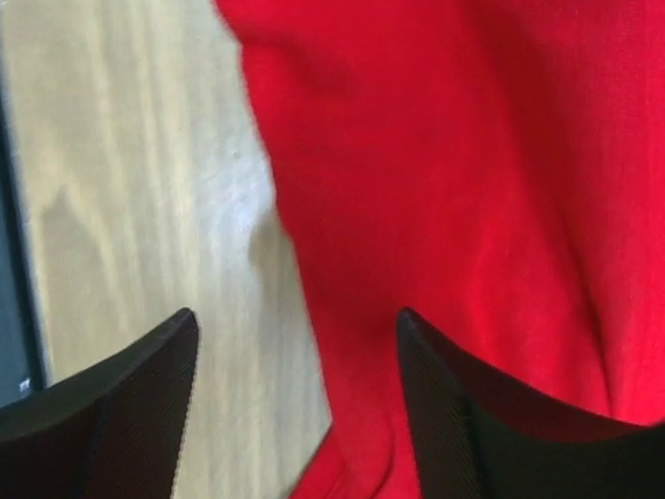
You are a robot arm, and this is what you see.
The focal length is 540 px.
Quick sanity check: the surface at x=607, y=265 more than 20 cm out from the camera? Nope.
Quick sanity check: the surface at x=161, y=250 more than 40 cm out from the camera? Nope.
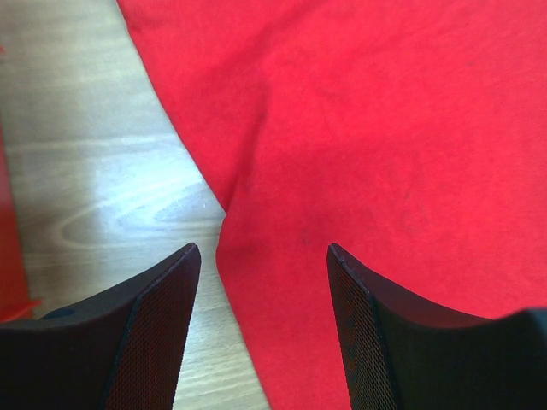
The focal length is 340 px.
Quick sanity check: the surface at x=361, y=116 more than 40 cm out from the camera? Nope.
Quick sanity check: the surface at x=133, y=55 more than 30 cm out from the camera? Nope.
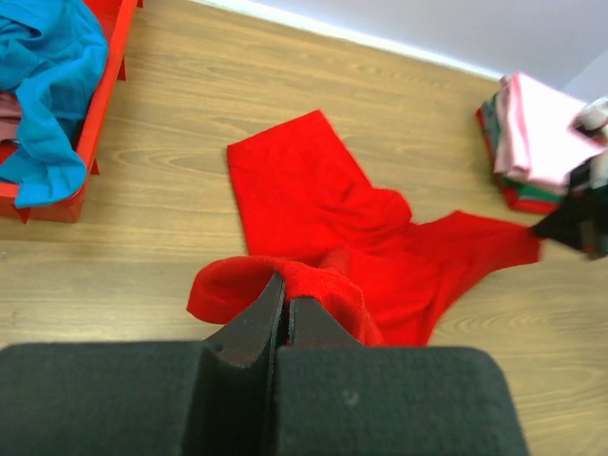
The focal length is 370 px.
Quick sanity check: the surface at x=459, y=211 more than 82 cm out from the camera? Nope.
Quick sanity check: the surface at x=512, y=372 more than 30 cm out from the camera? Yep.
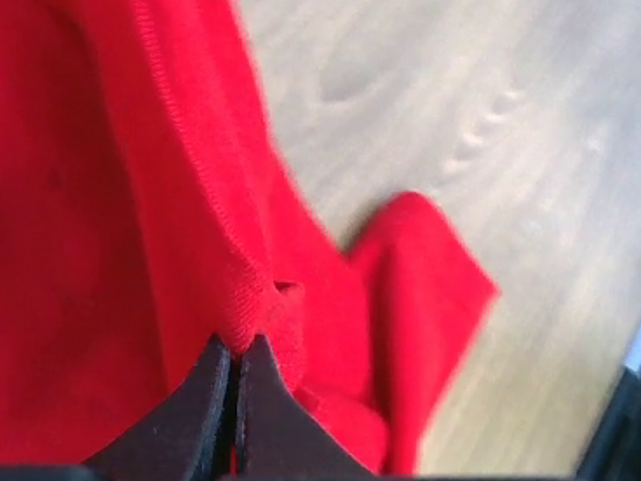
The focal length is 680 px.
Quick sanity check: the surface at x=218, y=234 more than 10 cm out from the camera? Yep.
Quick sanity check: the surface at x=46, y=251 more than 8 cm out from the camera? Yep.
